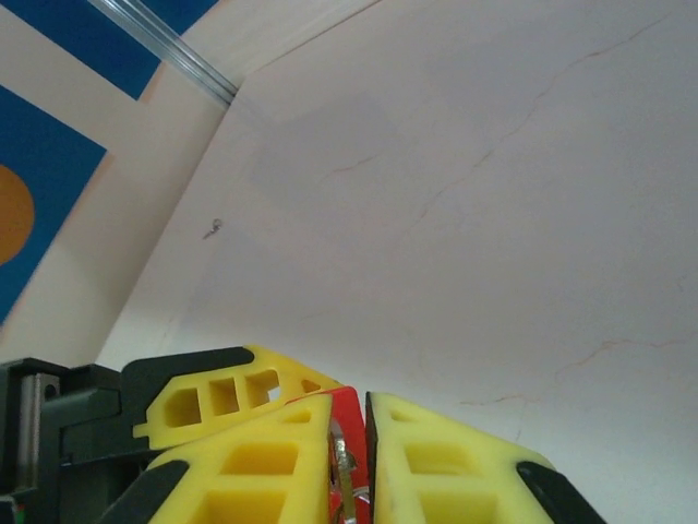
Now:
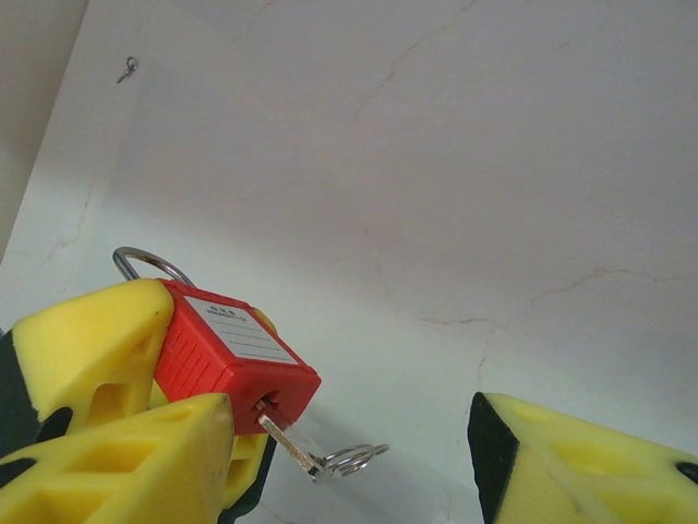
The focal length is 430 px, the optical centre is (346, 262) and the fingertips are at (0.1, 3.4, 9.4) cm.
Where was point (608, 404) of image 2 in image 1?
[637, 462]
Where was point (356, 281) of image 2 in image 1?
[401, 375]
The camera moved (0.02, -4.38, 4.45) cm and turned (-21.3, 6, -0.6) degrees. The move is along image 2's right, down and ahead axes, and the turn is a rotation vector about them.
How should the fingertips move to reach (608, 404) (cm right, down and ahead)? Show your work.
Match in image 1: (637, 462)
Lens distortion: small
With the camera's turn undone = (637, 462) rotated by (21.3, -6, 0.6) degrees = (552, 286)
Parallax in y = 286 - 404 = -118 px
Pixels from centre = 286 - 262 = 24 px
Depth = (focal length * move down - pixels from centre * move ahead) / parallax = (430 * (-4.38) - 24 * 4.45) / (-118) = (-1883.4 - 106.8) / (-118) = -1990.2 / (-118) = 16.9 cm
Right of the camera ~ 10.4 cm
Down from the camera ~ 5.7 cm
From the fingertips = (right, down, depth) - fingertips = (10.4, 5.7, 16.9) - (0.1, 3.4, 9.4) = (10.3, 2.3, 7.5) cm
Between the fingers? no
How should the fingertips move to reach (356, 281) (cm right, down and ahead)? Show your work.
Match in image 1: (401, 375)
Lens distortion: small
With the camera's turn undone = (401, 375) rotated by (21.3, -6, 0.6) degrees = (354, 212)
Parallax in y = 212 - 281 = -69 px
Pixels from centre = 212 - 262 = -50 px
Depth = (focal length * move down - pixels from centre * move ahead) / parallax = (430 * (-4.38) - (-50) * 4.45) / (-69) = (-1883.4 - (-222.5)) / (-69) = -1660.9 / (-69) = 24.1 cm
Right of the camera = (x - centre x) * depth / focal length = (356 - 346) * 24.1 / 430 = 0.6 cm
Down from the camera = (y - centre y) * depth / focal length = (281 - 262) * 24.1 / 430 = 1.1 cm
From the fingertips = (right, down, depth) - fingertips = (0.6, 1.1, 24.1) - (0.1, 3.4, 9.4) = (0.5, -2.3, 14.7) cm
Between the fingers? no
